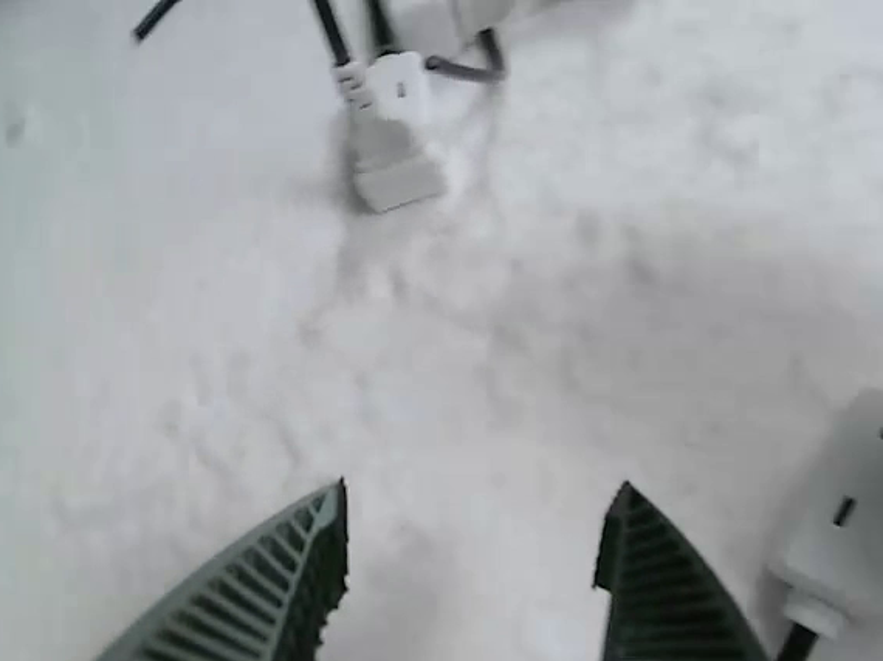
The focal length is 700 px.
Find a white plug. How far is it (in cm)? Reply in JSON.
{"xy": [395, 163], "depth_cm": 22.7}
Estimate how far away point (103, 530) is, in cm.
24.3
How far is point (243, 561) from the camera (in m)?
0.10
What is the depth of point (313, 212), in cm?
25.8
